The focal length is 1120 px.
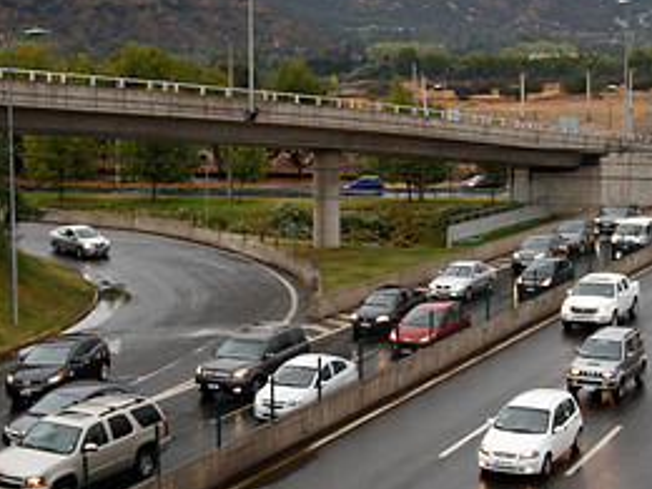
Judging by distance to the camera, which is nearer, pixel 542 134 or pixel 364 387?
pixel 364 387

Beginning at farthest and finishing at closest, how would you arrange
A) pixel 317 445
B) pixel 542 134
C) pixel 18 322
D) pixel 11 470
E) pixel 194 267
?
pixel 542 134
pixel 194 267
pixel 18 322
pixel 317 445
pixel 11 470

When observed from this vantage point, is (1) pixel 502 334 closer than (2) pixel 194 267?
Yes

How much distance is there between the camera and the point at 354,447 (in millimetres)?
25988

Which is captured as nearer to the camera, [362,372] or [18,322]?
[362,372]

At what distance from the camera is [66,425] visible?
2267 centimetres

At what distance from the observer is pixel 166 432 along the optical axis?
24.7 meters

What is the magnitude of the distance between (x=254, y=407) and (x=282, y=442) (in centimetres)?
191

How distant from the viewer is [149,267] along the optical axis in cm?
5760

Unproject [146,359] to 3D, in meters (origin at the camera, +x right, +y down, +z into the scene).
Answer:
(-5.85, 3.77, 36.49)

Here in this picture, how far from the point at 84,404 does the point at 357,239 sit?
52821 millimetres

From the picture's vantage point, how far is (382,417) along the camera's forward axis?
28512 mm

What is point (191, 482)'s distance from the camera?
22697 millimetres

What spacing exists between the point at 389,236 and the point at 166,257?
2013cm

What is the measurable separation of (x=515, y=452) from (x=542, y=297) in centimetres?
1811

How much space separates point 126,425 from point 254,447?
3019 mm

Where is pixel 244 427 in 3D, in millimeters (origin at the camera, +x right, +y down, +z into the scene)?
(-1991, 4479, 27285)

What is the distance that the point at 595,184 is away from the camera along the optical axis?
7887cm

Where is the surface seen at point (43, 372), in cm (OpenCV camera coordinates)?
(-786, 357, 3118)

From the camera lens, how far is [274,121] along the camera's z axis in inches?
2291

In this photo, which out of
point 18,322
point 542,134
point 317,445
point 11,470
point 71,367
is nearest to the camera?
point 11,470

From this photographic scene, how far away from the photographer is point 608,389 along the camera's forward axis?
94.5 feet

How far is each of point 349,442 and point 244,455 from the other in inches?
121
